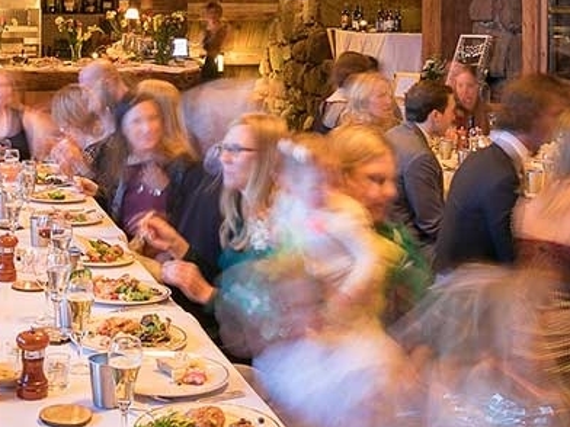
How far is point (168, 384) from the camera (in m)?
2.662
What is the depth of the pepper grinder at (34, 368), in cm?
259.0
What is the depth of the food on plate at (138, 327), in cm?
301.2
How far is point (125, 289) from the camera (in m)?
3.391
